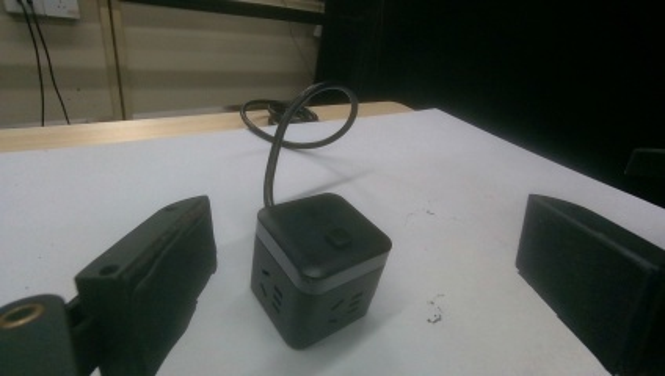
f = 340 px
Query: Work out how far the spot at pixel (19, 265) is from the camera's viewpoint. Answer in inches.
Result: around 7.6 inches
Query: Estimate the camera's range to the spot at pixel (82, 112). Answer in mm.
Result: around 1233 millimeters
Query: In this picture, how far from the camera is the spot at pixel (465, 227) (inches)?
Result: around 12.6 inches
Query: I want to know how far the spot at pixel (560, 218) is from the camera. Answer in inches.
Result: around 2.9 inches
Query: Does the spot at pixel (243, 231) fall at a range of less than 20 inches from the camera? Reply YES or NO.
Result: YES
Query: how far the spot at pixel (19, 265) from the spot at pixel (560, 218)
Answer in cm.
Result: around 25.9 centimeters
